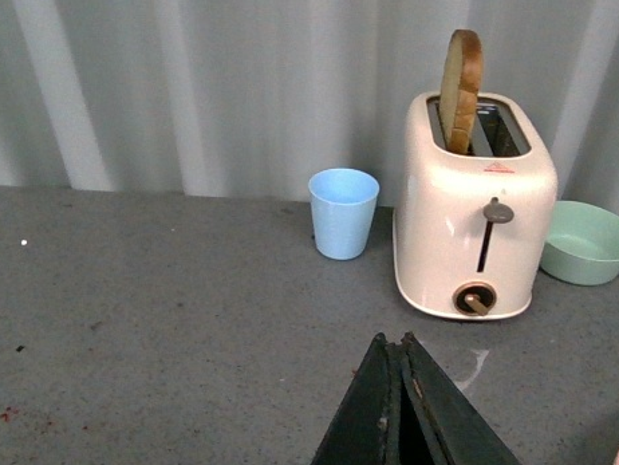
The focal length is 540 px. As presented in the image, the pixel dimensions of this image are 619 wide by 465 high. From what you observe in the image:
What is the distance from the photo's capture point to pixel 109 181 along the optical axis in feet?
2.37

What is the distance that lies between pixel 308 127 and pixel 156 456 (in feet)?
1.32

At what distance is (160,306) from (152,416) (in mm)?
135

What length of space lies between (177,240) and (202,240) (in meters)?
0.03

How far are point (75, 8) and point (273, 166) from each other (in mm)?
287

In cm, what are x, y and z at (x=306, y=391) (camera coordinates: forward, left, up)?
(45.5, 0.3, -13.6)

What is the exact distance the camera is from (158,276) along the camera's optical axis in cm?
58.7

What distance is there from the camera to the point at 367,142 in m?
0.69

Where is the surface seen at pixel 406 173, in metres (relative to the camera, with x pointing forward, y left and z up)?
(0.527, -0.097, 0.058)

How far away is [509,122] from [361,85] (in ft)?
0.61

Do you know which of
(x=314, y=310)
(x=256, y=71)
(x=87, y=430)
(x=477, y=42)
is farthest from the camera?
(x=256, y=71)

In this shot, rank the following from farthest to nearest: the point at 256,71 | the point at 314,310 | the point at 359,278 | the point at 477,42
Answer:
the point at 256,71 → the point at 359,278 → the point at 314,310 → the point at 477,42

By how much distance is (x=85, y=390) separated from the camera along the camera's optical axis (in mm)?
458

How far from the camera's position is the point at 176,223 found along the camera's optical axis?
678 mm

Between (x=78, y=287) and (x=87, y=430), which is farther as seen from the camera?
(x=78, y=287)

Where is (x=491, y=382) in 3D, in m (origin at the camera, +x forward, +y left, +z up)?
(0.463, -0.161, -0.133)

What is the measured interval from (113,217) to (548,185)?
51.5cm

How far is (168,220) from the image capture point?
2.245 ft

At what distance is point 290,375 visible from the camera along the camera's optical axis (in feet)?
1.54

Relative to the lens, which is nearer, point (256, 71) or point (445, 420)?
point (445, 420)

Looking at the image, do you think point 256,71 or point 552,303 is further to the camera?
point 256,71

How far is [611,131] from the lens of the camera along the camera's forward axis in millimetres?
649

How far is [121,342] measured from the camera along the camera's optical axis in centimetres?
50.6
